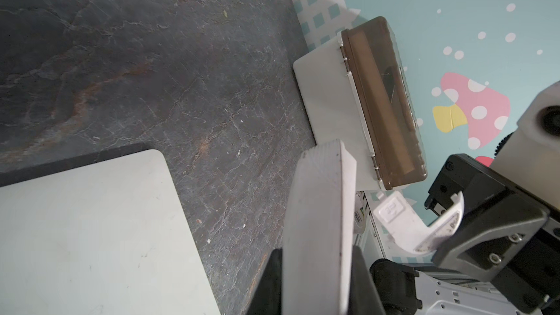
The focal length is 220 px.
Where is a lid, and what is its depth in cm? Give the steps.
Location: (371, 51)
Opposite edges: (363, 23), (407, 183)
Apparent span = √((407 - 363)² + (183 - 23)²) = 166 px
Real span ≈ 31.3 cm
Depth = focal length × real span / apparent span = 220 × 31.3 / 166 = 41.5 cm
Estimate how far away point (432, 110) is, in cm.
57.3
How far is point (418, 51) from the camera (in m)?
0.55
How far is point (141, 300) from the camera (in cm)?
18.7
